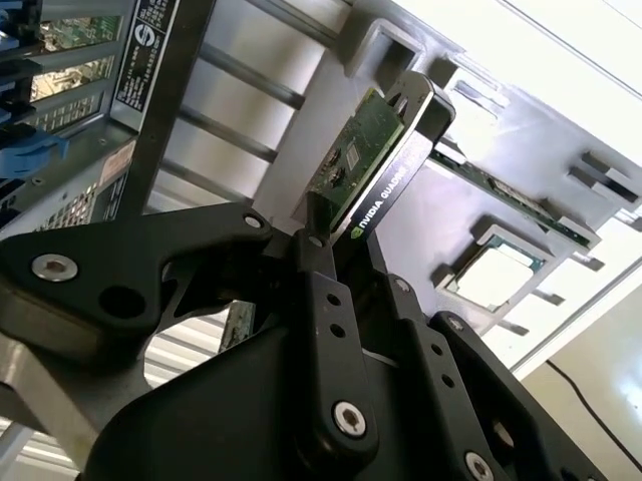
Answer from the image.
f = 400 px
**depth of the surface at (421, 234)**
Approximately 277mm

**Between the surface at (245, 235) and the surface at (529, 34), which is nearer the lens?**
The surface at (245, 235)

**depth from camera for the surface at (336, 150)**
Approximately 159mm

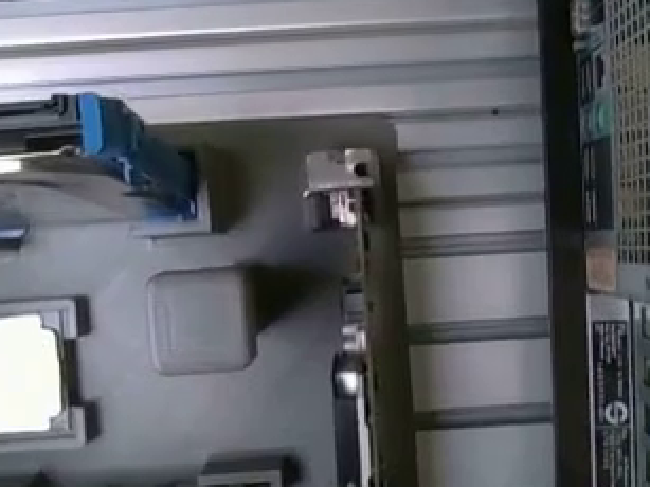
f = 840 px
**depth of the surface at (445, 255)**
Approximately 378mm

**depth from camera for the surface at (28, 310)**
Approximately 364mm

